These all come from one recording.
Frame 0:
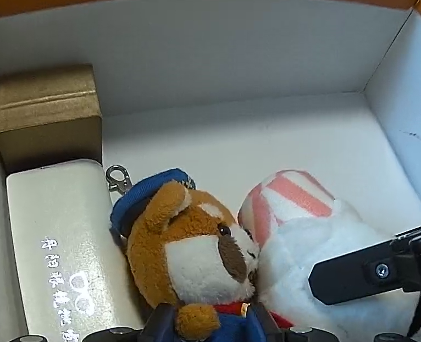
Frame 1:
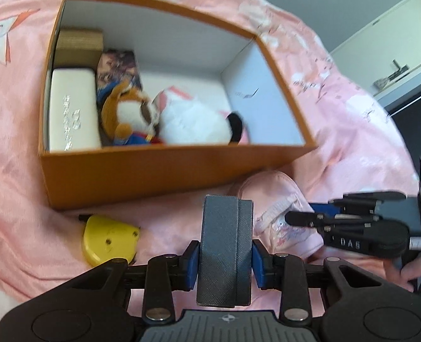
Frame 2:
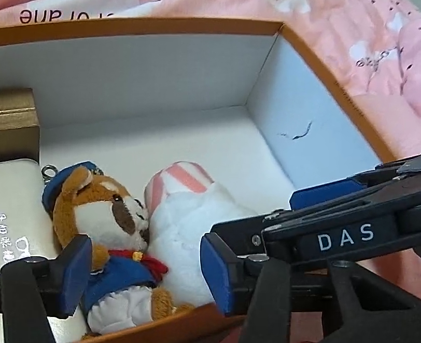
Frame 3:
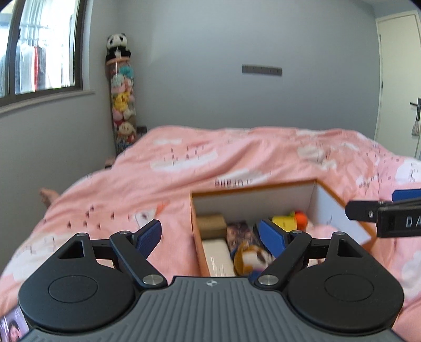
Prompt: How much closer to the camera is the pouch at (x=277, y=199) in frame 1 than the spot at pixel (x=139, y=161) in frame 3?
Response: 18.8 inches

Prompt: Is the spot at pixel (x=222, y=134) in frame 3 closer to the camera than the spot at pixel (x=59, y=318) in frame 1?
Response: No

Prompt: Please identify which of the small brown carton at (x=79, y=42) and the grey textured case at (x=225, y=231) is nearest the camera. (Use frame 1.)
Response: The grey textured case

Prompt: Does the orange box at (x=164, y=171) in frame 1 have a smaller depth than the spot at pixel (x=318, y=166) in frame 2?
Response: Yes

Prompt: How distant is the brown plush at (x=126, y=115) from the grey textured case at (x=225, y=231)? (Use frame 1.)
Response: 5.7 inches

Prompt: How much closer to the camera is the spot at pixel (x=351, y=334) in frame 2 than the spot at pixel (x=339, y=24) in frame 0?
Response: 8.1 inches

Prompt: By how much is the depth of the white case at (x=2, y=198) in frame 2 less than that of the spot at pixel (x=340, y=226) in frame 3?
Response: 3.9 inches

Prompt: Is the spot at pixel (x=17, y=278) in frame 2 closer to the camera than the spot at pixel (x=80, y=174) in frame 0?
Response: Yes

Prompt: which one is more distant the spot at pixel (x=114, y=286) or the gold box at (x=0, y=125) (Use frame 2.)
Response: The gold box at (x=0, y=125)

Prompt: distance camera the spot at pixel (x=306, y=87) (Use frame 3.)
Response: 72.8 inches

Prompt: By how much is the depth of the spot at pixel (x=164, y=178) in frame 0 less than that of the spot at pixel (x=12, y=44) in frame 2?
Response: 1.9 inches

